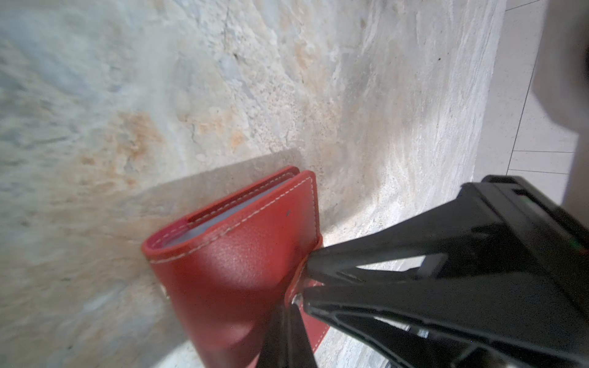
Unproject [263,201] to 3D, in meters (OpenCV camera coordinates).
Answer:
(-0.009, 0.003, 0.082)

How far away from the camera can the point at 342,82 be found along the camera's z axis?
120mm

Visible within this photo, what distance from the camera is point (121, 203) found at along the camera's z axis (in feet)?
0.209

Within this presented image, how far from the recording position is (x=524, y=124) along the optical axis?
430mm

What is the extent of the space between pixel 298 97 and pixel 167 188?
0.070 m

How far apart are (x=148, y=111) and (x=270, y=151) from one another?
1.89 inches

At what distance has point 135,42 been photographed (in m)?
0.059

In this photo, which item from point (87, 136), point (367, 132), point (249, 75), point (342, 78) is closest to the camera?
point (87, 136)

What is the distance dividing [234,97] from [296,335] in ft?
0.278

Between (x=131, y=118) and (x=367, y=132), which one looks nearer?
(x=131, y=118)

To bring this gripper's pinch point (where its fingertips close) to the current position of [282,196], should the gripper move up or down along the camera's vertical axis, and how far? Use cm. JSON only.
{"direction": "up", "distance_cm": 5.0}

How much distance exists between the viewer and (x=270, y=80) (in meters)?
0.089

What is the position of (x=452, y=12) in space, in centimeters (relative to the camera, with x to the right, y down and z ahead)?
(16.6, -16.9, 20.3)

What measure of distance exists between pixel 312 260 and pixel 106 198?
88mm

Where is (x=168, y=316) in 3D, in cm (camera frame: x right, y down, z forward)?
(-4.5, 4.4, 8.0)

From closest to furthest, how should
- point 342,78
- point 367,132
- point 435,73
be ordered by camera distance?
point 342,78
point 367,132
point 435,73

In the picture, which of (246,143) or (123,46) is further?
(246,143)

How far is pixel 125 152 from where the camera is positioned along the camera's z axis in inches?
2.44

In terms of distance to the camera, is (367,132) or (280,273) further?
(367,132)

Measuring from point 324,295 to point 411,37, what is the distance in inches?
7.56

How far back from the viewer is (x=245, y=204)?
3.30 inches

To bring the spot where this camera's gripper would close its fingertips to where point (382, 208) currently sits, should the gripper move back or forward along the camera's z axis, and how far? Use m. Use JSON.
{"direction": "forward", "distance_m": 0.093}

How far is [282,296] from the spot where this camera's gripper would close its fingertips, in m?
0.007

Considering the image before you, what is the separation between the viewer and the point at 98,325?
0.066 m

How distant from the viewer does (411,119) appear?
0.626 feet

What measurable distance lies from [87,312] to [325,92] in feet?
0.423

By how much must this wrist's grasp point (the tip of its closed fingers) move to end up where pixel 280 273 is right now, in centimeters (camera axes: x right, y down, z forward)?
(-0.1, -1.7, 0.2)
